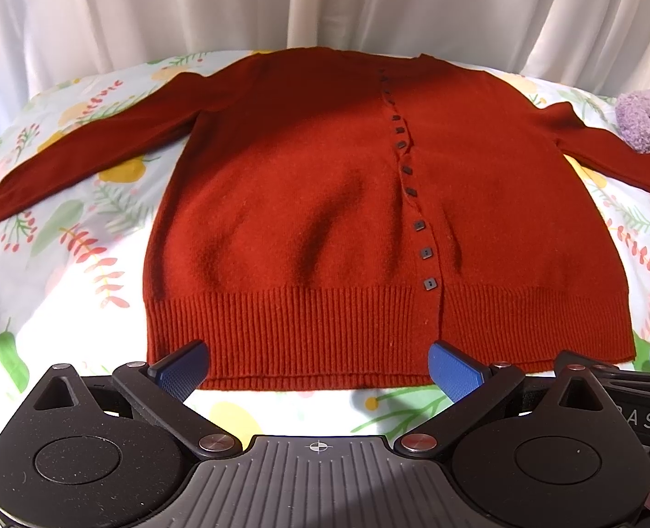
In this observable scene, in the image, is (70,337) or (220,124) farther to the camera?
(220,124)

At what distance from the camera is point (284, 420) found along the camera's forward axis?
8.71 inches

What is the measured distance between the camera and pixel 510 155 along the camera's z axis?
359 mm

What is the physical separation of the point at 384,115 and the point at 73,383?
397 mm

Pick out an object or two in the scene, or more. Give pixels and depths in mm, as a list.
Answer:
- rust-red buttoned cardigan (307,196): 315 mm
- floral bedsheet (41,269): 277 mm

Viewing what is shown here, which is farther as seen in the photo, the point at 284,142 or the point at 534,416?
the point at 284,142

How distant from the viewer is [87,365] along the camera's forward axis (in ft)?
0.754

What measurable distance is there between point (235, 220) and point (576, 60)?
77.1 cm

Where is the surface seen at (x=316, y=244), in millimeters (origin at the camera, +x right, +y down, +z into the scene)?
(-7, -16, 287)

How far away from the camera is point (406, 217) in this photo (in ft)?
0.995

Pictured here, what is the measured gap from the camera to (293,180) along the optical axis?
0.328m

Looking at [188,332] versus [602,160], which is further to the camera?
[602,160]

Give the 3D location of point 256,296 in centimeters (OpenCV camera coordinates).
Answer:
(-5.3, 2.5, 26.3)

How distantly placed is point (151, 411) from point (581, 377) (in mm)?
115

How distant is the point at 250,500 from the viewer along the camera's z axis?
4.6cm

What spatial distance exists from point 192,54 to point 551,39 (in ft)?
2.336

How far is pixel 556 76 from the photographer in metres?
0.555

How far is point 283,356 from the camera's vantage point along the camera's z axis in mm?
241
